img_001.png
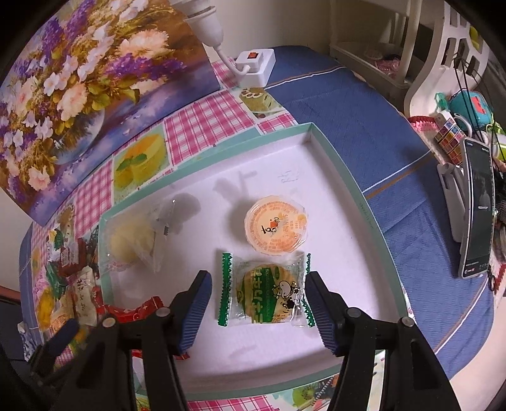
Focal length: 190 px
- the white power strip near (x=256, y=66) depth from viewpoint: 23 centimetres
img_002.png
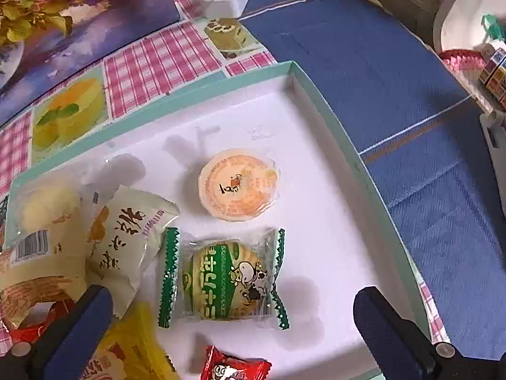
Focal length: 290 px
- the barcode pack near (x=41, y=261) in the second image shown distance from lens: 15 centimetres
